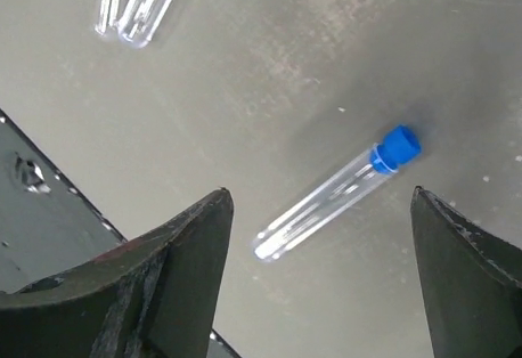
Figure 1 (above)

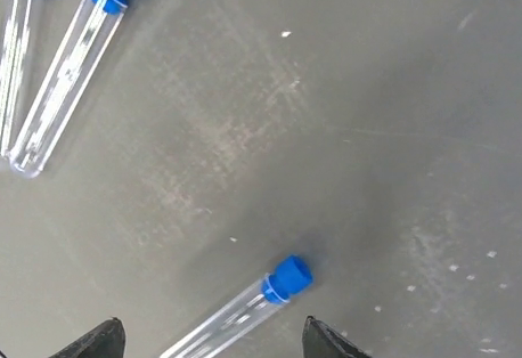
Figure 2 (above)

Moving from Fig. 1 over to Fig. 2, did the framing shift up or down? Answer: up
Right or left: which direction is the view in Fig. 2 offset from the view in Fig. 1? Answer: right
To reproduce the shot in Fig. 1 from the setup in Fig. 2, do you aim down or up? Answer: down
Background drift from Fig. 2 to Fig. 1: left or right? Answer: right
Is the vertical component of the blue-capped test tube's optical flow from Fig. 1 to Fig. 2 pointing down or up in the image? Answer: down
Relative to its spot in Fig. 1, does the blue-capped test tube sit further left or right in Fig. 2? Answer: left
